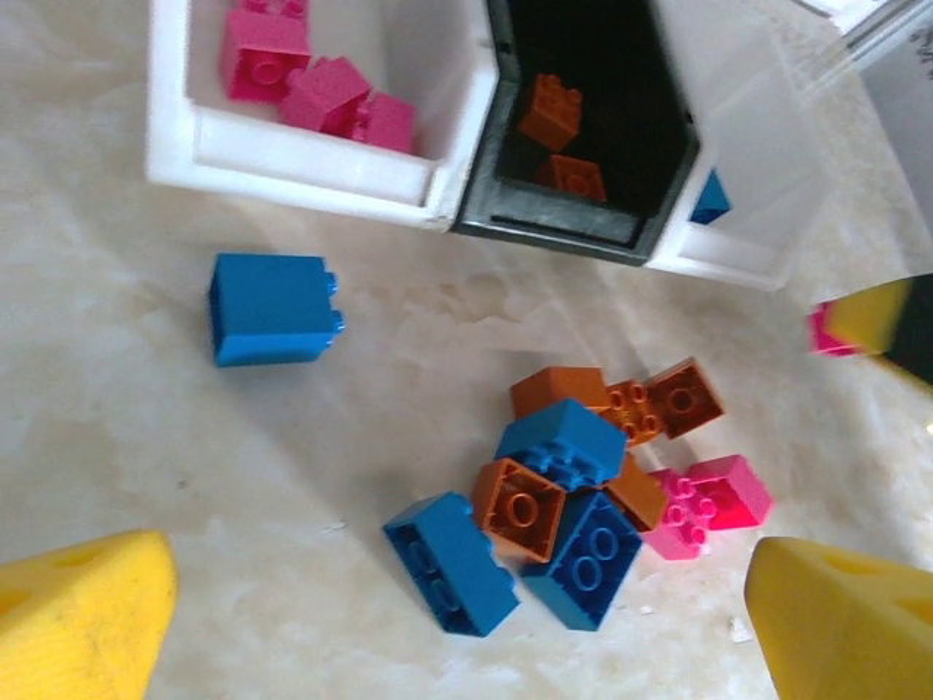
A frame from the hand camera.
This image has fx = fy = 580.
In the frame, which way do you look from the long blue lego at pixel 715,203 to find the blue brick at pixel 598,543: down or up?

Down.

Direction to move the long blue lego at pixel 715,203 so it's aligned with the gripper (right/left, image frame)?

Left.

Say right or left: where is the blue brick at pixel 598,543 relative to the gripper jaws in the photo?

Right.

